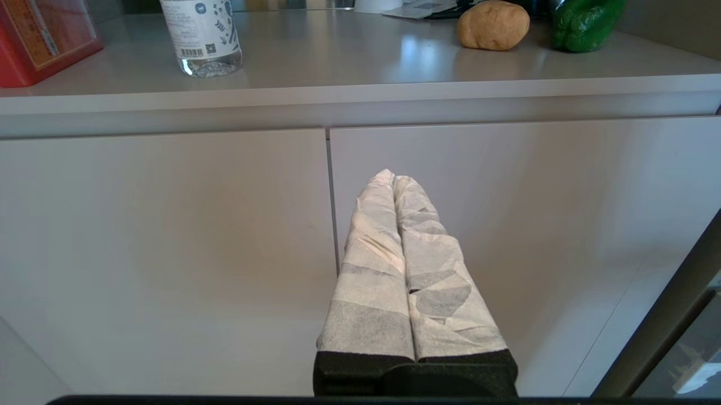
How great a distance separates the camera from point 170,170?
0.409 meters

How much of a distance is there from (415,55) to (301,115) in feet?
0.546

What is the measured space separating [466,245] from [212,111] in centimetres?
35.0

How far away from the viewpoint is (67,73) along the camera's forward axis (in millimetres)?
419

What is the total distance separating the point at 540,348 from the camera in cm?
66.1

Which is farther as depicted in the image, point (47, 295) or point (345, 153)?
point (47, 295)

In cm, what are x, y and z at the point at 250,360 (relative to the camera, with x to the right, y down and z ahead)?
(-19.9, 27.7, 65.0)

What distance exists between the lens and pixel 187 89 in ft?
1.186

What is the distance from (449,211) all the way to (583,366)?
52.6 cm

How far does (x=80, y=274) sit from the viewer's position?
51.1cm

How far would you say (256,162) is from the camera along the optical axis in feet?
1.324

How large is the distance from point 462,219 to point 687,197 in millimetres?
281

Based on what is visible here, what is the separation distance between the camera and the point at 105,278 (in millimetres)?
515

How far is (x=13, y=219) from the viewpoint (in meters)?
0.452

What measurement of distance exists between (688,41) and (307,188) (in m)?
0.543

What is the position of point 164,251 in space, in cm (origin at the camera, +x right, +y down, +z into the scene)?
(-26.4, 6.0, 48.4)

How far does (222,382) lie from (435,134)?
2.040ft

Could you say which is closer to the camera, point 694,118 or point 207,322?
point 694,118

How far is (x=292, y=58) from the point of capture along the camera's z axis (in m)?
0.446

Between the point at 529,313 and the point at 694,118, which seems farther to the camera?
the point at 529,313

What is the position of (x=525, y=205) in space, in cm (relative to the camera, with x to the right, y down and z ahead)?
(20.1, -0.1, 45.1)
